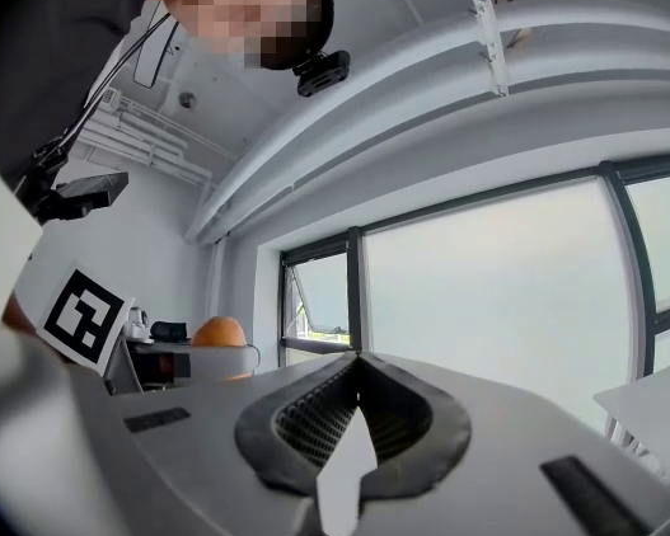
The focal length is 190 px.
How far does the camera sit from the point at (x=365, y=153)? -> About 92.7 cm
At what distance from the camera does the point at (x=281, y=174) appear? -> About 103.8 cm
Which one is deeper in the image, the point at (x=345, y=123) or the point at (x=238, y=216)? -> The point at (x=238, y=216)
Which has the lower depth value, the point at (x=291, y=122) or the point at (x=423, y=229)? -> The point at (x=291, y=122)
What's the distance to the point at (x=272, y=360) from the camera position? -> About 166.5 cm
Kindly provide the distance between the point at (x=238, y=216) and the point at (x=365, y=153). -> About 113.8 cm
